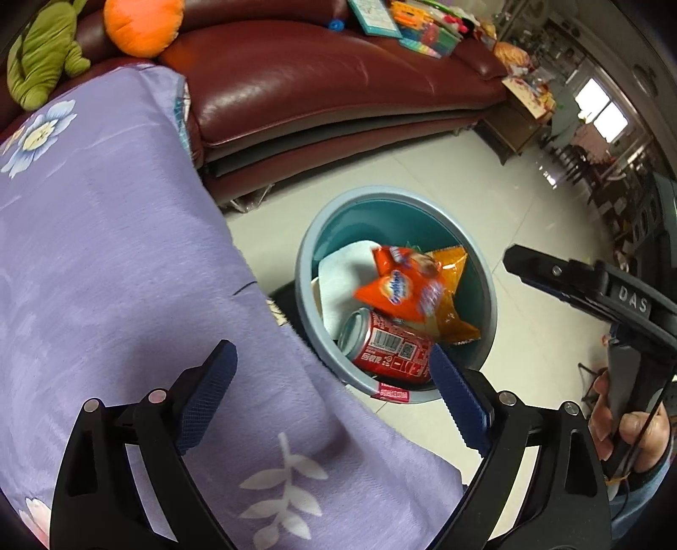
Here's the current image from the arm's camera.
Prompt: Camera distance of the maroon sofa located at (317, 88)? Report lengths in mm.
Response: 420mm

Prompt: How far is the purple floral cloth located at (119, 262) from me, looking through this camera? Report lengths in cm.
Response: 11.6cm

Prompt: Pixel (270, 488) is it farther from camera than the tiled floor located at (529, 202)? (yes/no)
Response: No

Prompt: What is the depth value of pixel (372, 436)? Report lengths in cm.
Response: 18.0cm

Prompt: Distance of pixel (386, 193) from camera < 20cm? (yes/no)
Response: No

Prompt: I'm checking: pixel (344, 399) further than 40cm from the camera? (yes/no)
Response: No

